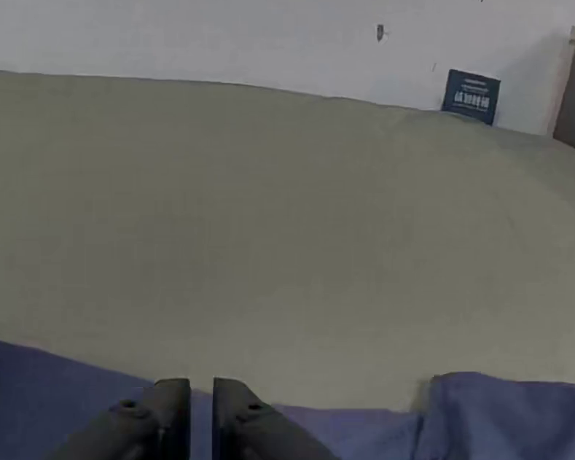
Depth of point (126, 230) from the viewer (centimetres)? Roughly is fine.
Depth: 38 centimetres.
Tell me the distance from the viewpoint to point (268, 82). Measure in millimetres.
Maybe 1050 millimetres.
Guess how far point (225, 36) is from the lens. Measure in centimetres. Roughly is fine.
It's about 98 centimetres away.
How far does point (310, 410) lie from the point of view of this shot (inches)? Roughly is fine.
About 10 inches.
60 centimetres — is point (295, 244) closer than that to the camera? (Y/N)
Y
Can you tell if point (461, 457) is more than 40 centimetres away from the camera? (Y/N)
N
